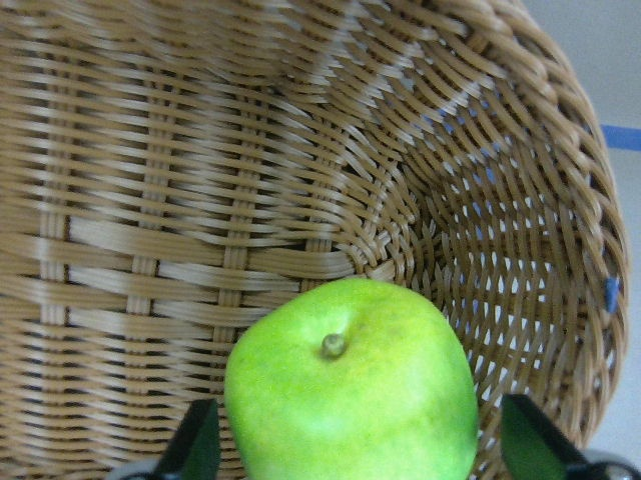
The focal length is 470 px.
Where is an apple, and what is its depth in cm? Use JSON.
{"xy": [351, 385], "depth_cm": 13.8}
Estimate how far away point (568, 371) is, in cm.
16.5
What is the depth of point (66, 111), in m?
0.17
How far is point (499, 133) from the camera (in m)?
0.16
